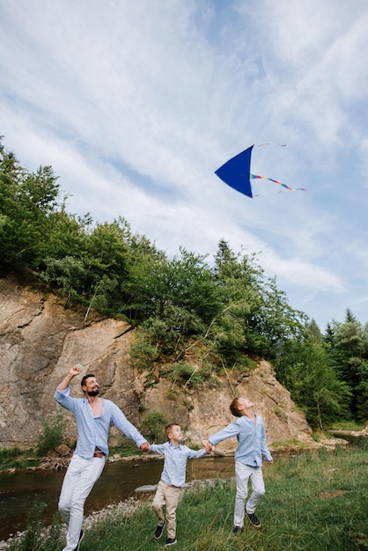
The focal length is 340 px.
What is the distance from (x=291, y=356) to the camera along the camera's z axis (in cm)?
3428

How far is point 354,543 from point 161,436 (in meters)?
17.9

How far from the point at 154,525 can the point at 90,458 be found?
7.51ft

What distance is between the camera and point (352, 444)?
79.2 feet

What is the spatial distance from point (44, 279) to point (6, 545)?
18571mm

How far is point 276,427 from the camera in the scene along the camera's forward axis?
82.9ft

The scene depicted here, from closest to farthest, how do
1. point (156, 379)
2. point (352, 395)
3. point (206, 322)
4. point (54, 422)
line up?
point (54, 422)
point (156, 379)
point (206, 322)
point (352, 395)

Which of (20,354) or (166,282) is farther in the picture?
(166,282)

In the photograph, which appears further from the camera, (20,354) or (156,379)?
(156,379)

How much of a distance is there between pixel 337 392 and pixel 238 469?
36453 millimetres

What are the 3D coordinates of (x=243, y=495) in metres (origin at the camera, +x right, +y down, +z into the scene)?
(0.85, 3.16, 4.96)

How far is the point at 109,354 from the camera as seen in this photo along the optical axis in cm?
2316

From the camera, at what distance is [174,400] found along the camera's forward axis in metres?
23.5

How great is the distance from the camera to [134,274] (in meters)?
28.6

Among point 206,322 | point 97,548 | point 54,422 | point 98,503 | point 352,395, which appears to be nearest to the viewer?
point 97,548

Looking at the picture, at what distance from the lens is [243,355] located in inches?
1190

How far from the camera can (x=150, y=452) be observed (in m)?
19.0

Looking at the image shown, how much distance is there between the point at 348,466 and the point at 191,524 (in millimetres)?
5718

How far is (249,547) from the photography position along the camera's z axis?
4090mm

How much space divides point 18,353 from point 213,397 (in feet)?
44.7

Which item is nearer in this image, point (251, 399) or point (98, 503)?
point (98, 503)

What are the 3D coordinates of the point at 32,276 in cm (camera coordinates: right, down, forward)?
(-1026, 9, 2328)

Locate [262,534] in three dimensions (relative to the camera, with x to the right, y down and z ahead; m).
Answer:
(1.01, 3.31, 4.40)
